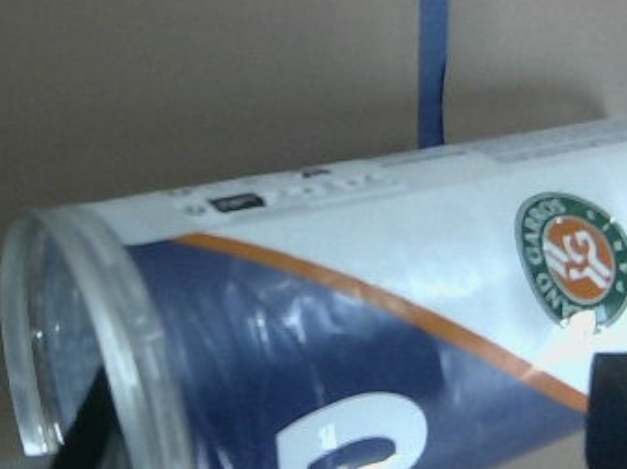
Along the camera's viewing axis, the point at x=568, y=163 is 0.196 meters out.
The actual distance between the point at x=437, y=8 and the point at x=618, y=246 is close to 0.085 meters.
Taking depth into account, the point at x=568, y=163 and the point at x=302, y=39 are 0.071 meters apart.
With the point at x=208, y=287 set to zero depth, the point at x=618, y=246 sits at 0.053 meters.
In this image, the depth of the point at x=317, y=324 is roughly 0.142 meters.
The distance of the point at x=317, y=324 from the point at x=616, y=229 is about 0.081 meters.
